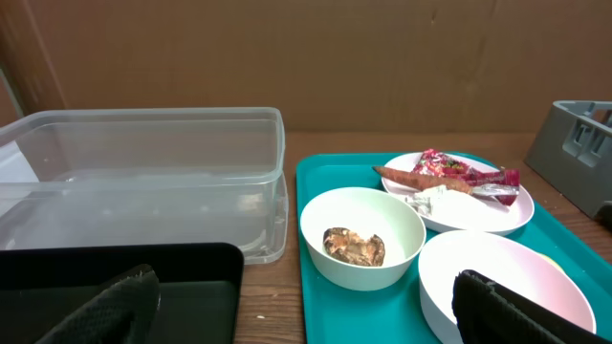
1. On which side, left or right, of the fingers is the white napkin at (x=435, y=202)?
right
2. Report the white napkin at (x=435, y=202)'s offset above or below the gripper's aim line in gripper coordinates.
down: 13.1 cm
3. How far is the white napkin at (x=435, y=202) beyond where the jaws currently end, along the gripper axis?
26.2 cm
